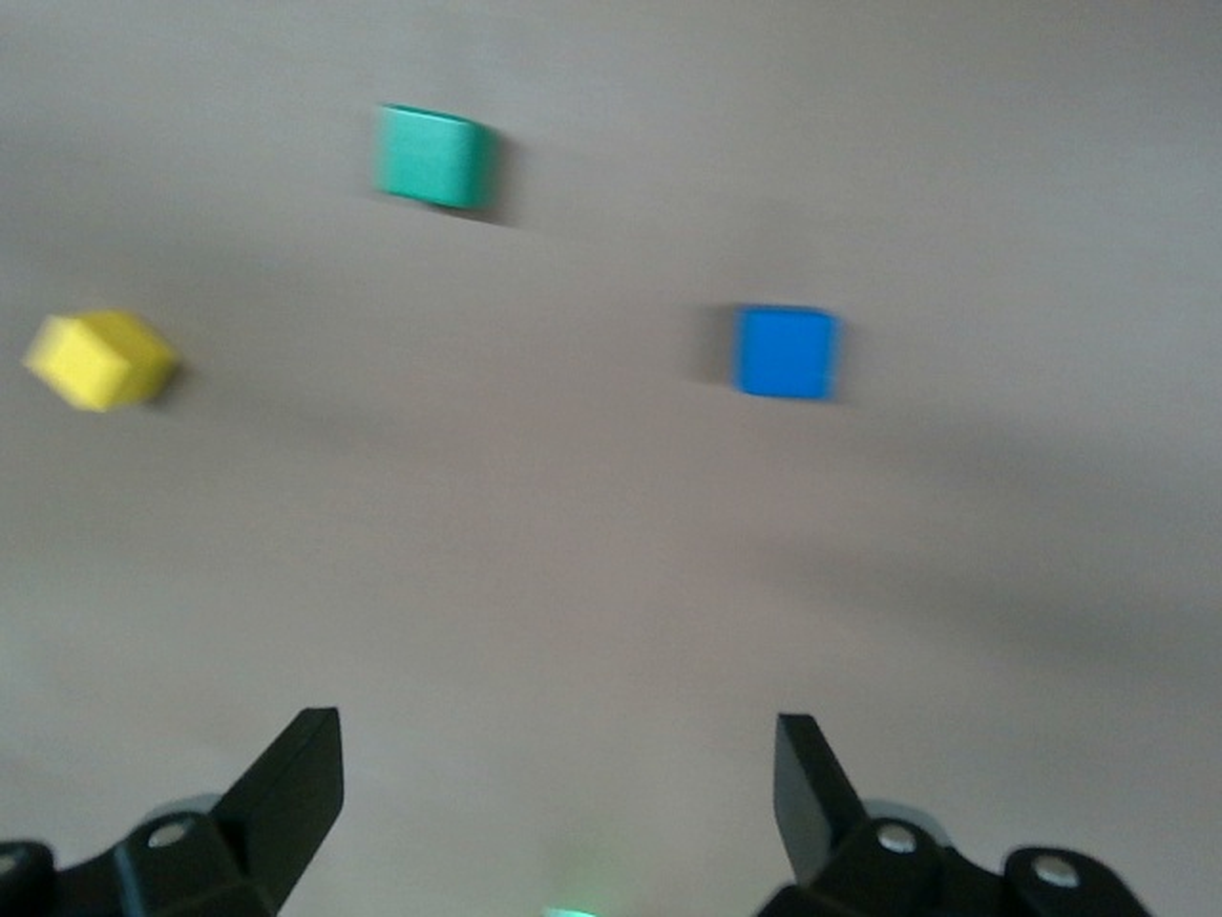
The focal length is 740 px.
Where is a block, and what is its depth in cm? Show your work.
Pixel: (104, 362)
Opposite edges: (65, 397), (136, 317)
Span in the image = √((136 - 65)² + (397 - 317)²) = 107 px
Physical span ≈ 7.4 cm
Distance from the camera = focal length × physical span / span in the image = 740 × 7.4 / 107 = 51.2 cm
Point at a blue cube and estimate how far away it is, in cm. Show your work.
Pixel: (787, 344)
Opposite edges: (740, 349), (835, 355)
Span in the image = √((835 - 740)² + (355 - 349)²) = 95 px
Physical span ≈ 5.4 cm
Distance from the camera = focal length × physical span / span in the image = 740 × 5.4 / 95 = 42.1 cm
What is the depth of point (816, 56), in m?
0.420
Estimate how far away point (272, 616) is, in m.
0.603
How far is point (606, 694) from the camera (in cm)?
57.2
